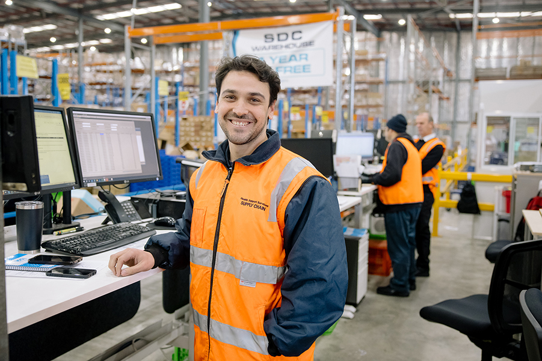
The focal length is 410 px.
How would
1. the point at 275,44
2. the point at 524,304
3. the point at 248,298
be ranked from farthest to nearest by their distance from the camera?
1. the point at 275,44
2. the point at 248,298
3. the point at 524,304

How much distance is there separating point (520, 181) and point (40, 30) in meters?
17.6

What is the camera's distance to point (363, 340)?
3068 millimetres

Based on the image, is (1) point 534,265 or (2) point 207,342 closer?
(2) point 207,342

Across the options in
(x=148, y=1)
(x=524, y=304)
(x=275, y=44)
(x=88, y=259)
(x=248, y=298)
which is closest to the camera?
(x=524, y=304)

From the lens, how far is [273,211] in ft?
4.48

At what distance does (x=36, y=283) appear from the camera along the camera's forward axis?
134 centimetres

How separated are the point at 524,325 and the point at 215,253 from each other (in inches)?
36.8

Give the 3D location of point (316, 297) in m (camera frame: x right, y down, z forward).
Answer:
(0.14, 0.36, 1.28)

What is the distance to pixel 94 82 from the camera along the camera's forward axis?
12953 millimetres

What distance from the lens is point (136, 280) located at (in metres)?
1.48

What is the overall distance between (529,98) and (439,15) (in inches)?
285

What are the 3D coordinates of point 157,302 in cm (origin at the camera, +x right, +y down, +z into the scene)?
(-104, 112, 376)

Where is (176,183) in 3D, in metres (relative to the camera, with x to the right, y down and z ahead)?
(-0.77, 0.02, 3.34)

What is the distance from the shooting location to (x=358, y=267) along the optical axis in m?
3.53

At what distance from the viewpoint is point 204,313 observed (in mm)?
1463

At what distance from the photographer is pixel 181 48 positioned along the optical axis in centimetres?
1770

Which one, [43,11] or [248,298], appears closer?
[248,298]

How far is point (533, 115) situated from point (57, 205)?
858 centimetres

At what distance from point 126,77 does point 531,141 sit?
7.87m

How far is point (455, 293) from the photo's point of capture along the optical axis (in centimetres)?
407

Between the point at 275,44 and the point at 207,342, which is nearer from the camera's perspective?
the point at 207,342

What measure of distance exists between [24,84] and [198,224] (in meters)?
5.59
